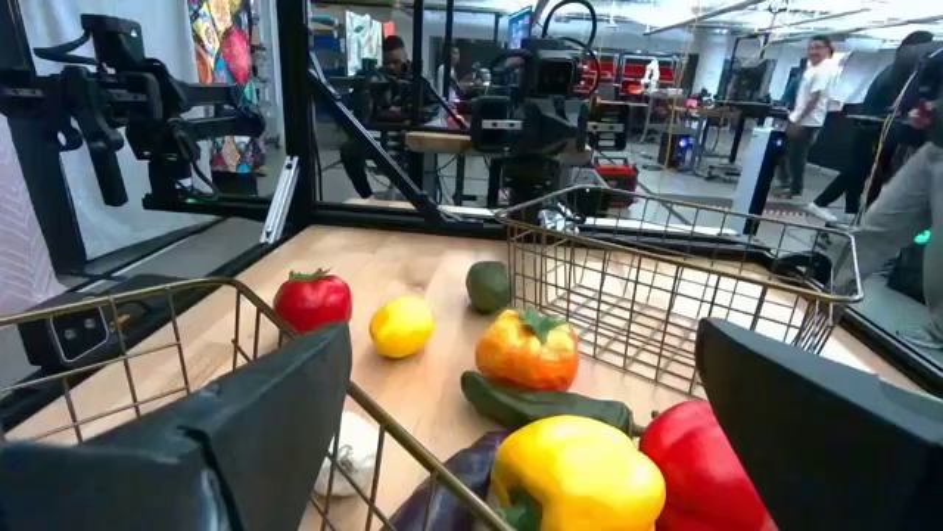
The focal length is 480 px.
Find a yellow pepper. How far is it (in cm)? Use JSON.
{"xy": [575, 480], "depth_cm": 23.2}
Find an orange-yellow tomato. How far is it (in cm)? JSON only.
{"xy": [525, 351], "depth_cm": 37.7}
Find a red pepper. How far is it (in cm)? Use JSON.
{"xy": [712, 503], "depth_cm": 24.4}
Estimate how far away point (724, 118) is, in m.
4.62
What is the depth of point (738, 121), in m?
4.56
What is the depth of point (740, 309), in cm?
57.8
